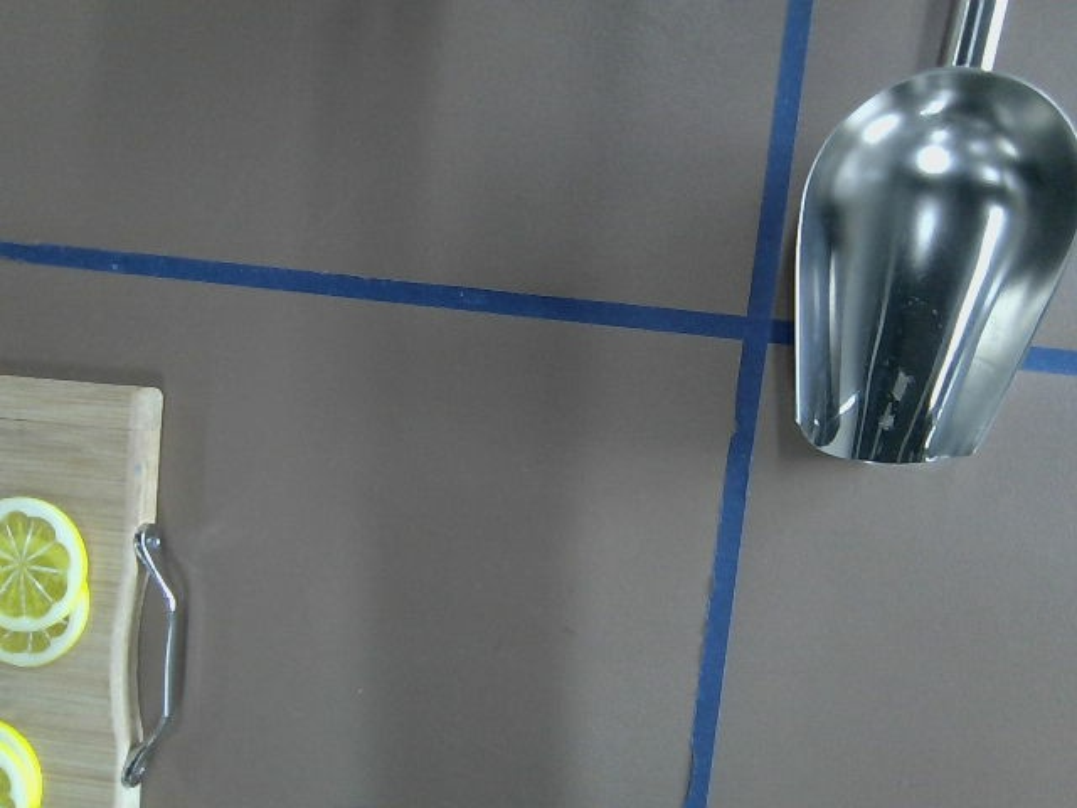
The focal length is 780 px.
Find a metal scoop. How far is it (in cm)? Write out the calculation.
Position in the image: (917, 285)
Edge pixels: (935, 68), (935, 460)
Span in the image = 460 - 68 = 392 px
True span ≈ 14.4 cm
Depth = focal length × true span / span in the image = 780 × 14.4 / 392 = 28.7 cm
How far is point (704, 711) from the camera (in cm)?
33.5
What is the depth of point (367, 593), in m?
0.349
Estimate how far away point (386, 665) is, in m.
0.349
